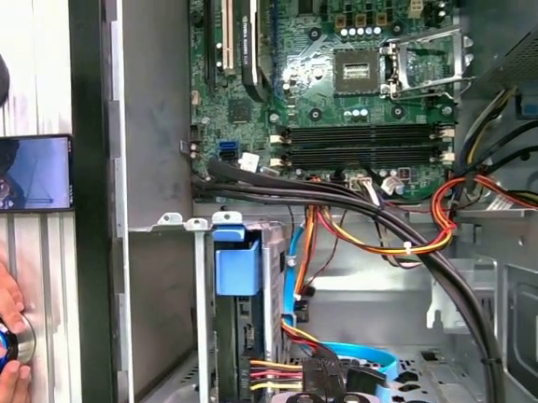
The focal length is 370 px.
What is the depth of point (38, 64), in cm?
38.8
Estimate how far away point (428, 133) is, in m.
0.327
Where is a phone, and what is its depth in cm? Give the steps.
Pixel: (35, 163)
Endpoints: (35, 136), (36, 210)
Apparent size = √((36 - 35)² + (210 - 136)²) = 74 px
Real size ≈ 7.7 cm
Depth = focal length × real size / apparent size = 370 × 7.7 / 74 = 38.5 cm
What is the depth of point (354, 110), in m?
0.337
